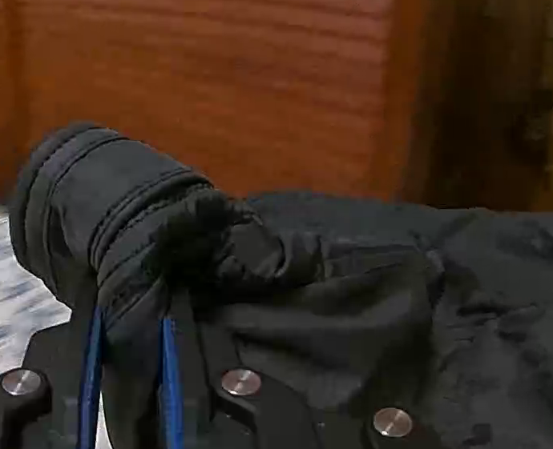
The surface at (106,89) is how far from the camera? Reply in plain English.
In this image, the depth of the surface at (106,89) is roughly 641 mm.
Which lies at the greater depth: the surface at (521,204) or the surface at (169,14)? Reply in plain English.
Between the surface at (521,204) and the surface at (169,14), the greater distance from the camera belongs to the surface at (521,204).
What depth would a depth sensor at the camera report for the surface at (236,61)? Reply in plain English.
In this image, the depth of the surface at (236,61) is roughly 520 mm.
farther from camera: the surface at (82,410) or the surface at (547,202)? Reply in plain English.
Ranking the surface at (82,410) and the surface at (547,202) by depth, the farther comes out as the surface at (547,202).
Give the depth of the surface at (213,381) relative to the camera. Reply in plain English.
The distance between the lens and the surface at (213,381) is 84 mm.
The surface at (169,14) from the surface at (236,61), distance? Reply in plain English.
The 3D distance between the surface at (169,14) and the surface at (236,61) comes to 111 mm.
